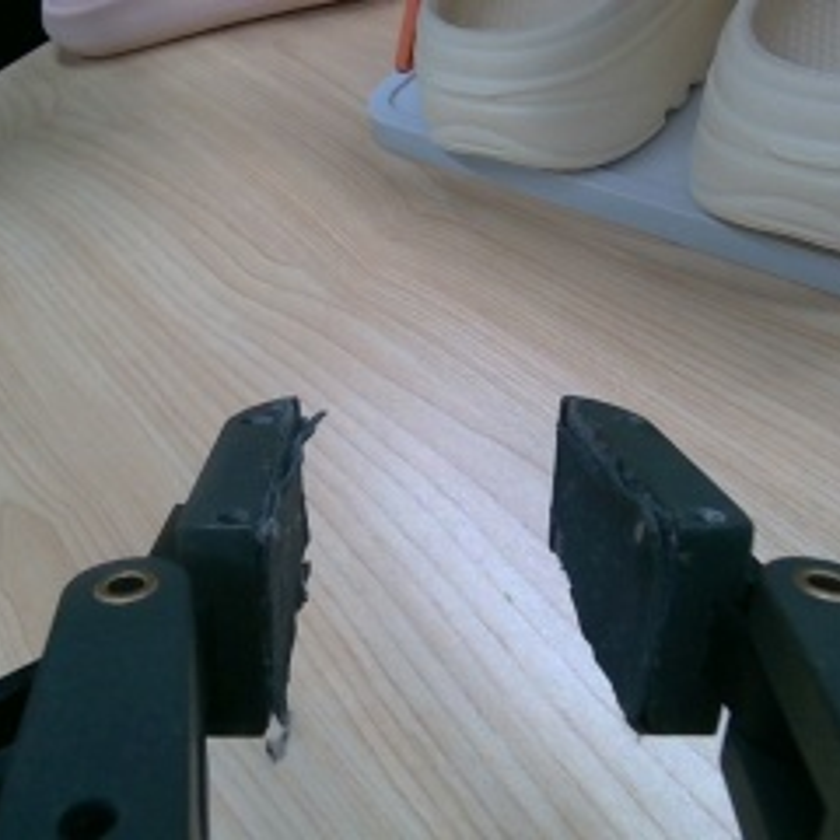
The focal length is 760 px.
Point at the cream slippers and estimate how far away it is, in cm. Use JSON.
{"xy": [575, 61], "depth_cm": 22.2}
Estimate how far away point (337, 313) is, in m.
0.263
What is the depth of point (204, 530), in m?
0.073
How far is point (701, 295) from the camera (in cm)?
22.7
